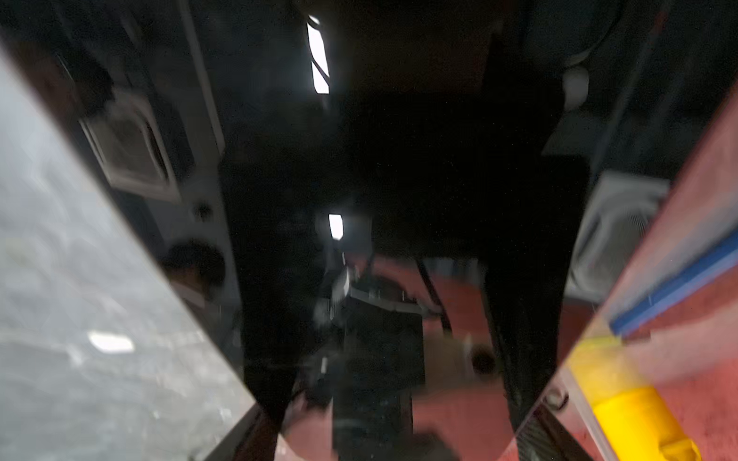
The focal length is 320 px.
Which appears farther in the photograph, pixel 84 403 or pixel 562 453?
pixel 84 403

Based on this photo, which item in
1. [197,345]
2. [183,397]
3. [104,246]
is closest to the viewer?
[104,246]

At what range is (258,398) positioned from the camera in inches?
3.34

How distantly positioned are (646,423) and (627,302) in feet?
1.29

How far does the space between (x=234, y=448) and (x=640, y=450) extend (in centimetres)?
54.1

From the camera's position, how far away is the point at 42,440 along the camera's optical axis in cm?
11.5

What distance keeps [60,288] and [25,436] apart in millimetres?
83

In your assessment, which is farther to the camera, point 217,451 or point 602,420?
point 602,420

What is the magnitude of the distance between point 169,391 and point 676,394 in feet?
2.57

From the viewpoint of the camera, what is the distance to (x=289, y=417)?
0.09 metres

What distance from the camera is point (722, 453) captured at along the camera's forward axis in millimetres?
465

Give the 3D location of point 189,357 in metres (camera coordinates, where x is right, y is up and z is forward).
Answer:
(-0.051, -0.034, 0.096)

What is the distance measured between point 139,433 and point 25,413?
40 mm

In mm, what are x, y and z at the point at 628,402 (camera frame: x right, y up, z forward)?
(356, -221, 403)

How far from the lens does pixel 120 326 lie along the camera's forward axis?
0.08m

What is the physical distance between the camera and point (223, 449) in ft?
0.25

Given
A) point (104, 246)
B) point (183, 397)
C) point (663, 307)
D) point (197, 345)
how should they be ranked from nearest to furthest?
point (104, 246) → point (197, 345) → point (183, 397) → point (663, 307)

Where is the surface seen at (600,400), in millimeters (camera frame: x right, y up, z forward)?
(318, -219, 407)

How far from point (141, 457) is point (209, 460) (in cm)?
11.4

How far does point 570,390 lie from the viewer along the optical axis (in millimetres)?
292

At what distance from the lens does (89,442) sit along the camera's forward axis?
126mm

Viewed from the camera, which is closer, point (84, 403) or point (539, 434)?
point (539, 434)

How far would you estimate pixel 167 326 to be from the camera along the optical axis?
3.28 inches
